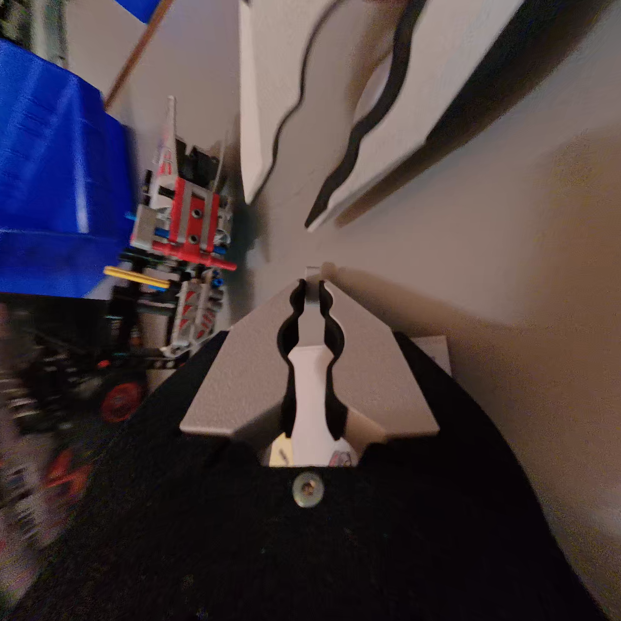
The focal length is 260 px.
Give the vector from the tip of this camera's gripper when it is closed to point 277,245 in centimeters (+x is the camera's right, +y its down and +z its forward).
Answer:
(-2.3, -3.1, 3.2)

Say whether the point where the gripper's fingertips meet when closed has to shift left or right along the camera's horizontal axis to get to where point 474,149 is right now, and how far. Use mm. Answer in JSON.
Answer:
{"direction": "right", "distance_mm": 78}

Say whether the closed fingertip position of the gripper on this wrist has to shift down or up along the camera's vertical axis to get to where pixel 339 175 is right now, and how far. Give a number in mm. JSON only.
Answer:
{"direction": "up", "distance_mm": 46}

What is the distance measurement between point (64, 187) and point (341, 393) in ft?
1.804

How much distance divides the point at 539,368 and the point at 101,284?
436mm

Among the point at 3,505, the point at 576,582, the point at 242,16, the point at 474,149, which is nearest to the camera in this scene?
the point at 576,582

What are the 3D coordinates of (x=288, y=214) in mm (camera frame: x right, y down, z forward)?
(-15, -67, 181)

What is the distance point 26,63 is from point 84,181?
0.147m

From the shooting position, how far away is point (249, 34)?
79 mm

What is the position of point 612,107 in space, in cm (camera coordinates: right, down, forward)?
(11.5, -7.7, 9.9)

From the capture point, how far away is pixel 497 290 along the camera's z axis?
11.6cm

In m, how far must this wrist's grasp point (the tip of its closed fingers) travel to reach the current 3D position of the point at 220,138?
0.173

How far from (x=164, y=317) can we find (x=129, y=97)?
29.6 cm

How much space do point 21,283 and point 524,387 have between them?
442mm

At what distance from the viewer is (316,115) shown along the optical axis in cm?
17.3

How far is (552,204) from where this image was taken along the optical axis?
10.7 centimetres

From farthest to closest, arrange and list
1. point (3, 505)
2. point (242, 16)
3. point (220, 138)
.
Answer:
1. point (220, 138)
2. point (3, 505)
3. point (242, 16)

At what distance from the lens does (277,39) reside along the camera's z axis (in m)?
0.079

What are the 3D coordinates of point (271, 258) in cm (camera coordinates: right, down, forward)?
(-2.8, -3.7, 18.7)

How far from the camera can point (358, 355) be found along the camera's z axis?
0.284ft

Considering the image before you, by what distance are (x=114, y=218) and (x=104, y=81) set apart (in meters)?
0.275

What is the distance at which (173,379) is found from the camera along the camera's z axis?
7.7 centimetres

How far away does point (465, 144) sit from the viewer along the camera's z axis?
0.411 feet

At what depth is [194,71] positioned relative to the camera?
9.98 inches

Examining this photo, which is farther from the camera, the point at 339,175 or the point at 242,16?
the point at 339,175

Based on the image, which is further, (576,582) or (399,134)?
(399,134)
